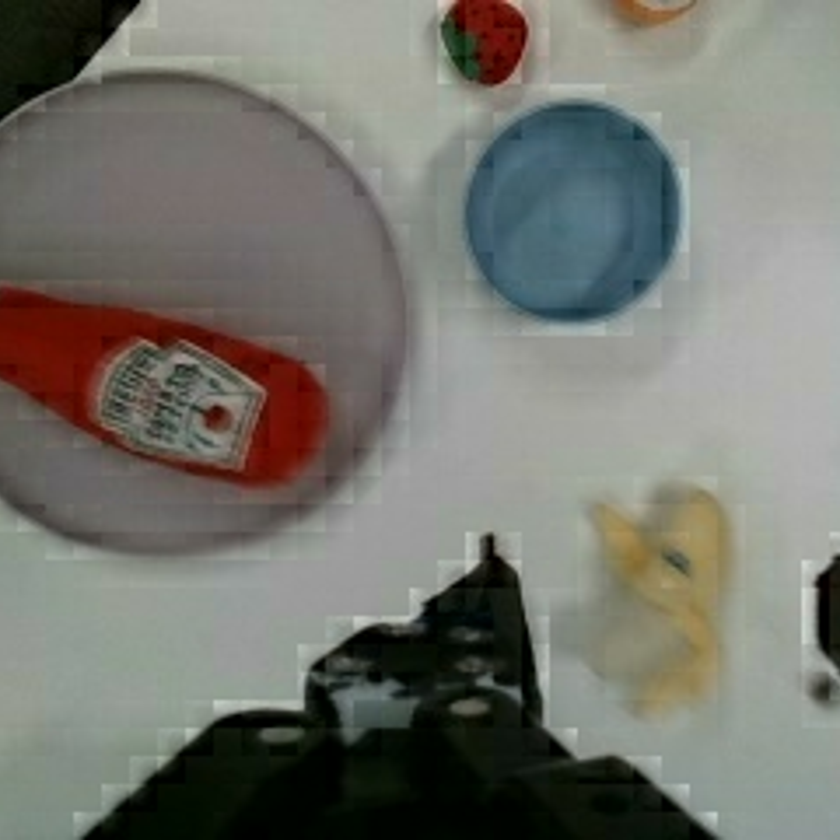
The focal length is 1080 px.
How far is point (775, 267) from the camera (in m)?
0.570
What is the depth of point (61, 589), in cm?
57.0
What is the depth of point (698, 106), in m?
0.570
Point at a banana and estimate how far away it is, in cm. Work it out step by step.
Pixel: (673, 614)
Opposite edges: (653, 716), (661, 488)
Size in pixels = √((661 - 653)² + (716 - 488)²) = 228 px
True size ≈ 12.0 cm
Depth = focal length · true size / size in pixels = 1080 · 12.0 / 228 = 56.8 cm
